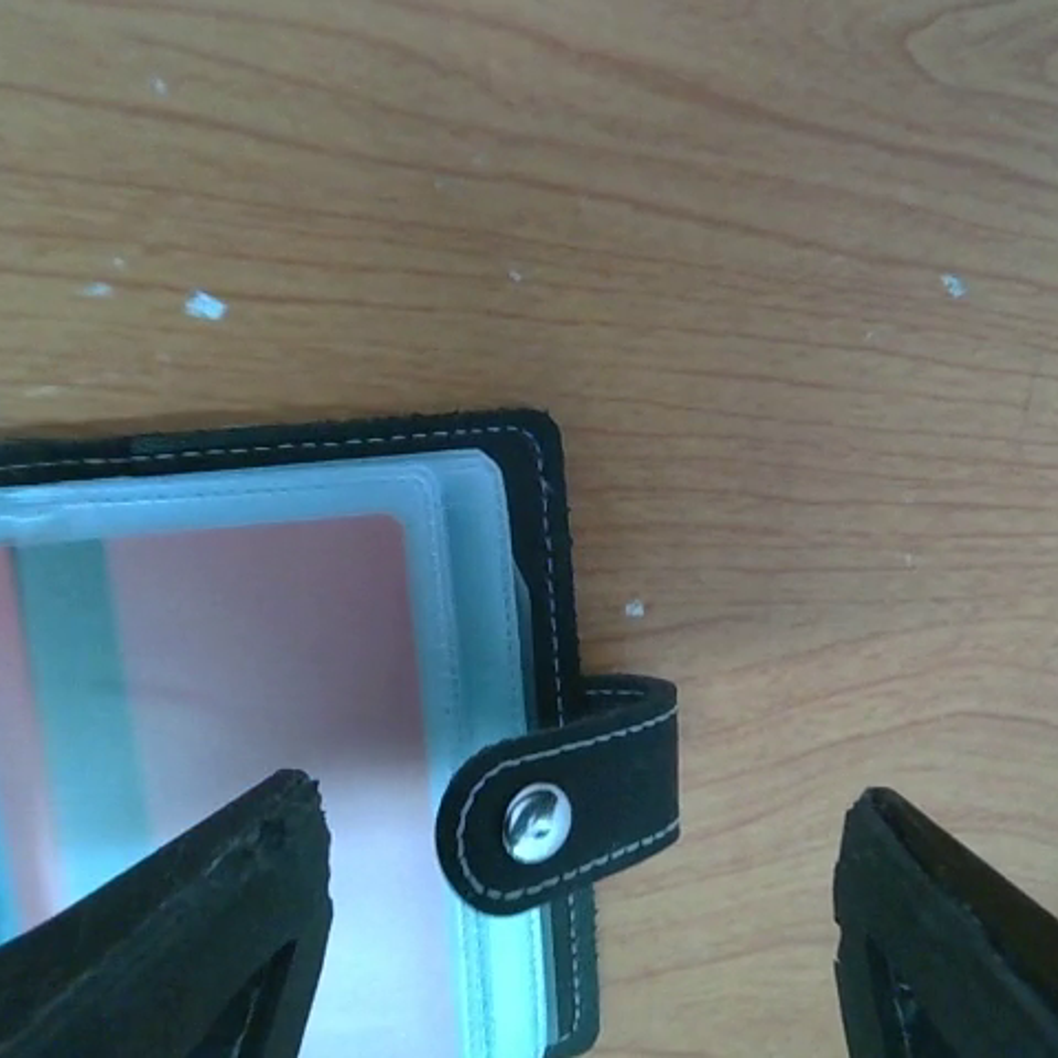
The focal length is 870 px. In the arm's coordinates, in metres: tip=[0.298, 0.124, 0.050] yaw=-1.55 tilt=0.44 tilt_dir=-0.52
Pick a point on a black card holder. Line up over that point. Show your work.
Black card holder: pixel (569, 803)
Where the gripper would land: (571, 775)
Offset right in the picture ≈ 0.000 m
Offset up in the picture ≈ -0.003 m
Picture right, in the arm's axes = (cos(yaw), sin(yaw)) = (cos(-1.55), sin(-1.55)) = (0.021, -1.000)
Picture up, in the arm's axes = (-sin(yaw), cos(yaw)) = (1.000, 0.021)
Move = offset right × picture right + offset up × picture up = 0.000 × (0.021, -1.000) + (-0.003) × (1.000, 0.021) = (-0.003, 0.000) m
Goal = tip + move = (0.298, 0.124) + (-0.003, 0.000) = (0.295, 0.124) m
Length of the move = √((-0.003)² + 0.000²) = 0.003 m
Lined up before moving (within 0.02 m)? 0.003 < 0.02, so yes
